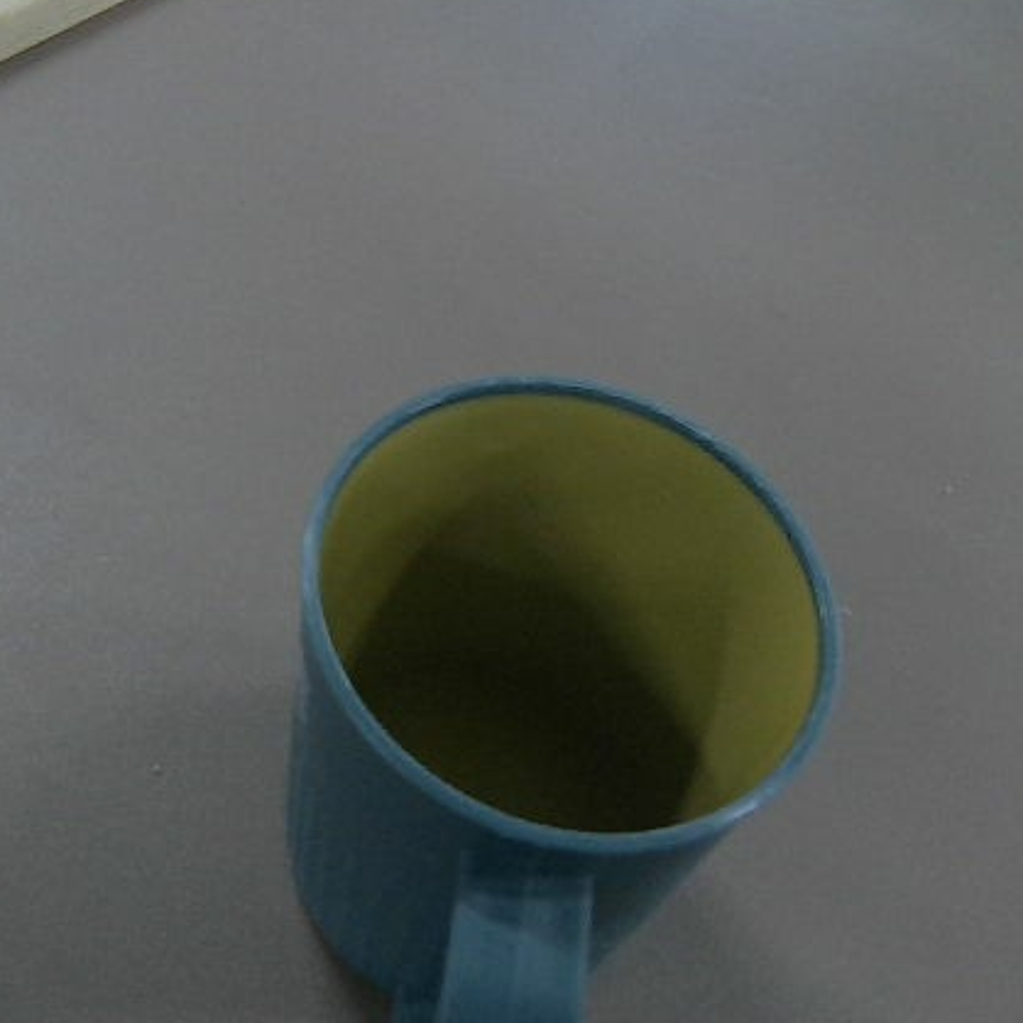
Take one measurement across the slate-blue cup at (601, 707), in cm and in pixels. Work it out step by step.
True size: about 7.5 cm
Opposite edges: (303, 690), (823, 720)
Size in the image = sqrt((823 - 303)^2 + (720 - 690)^2) = 521 px
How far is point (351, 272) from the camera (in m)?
0.352
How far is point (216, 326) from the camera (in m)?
0.328
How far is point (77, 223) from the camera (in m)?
0.346
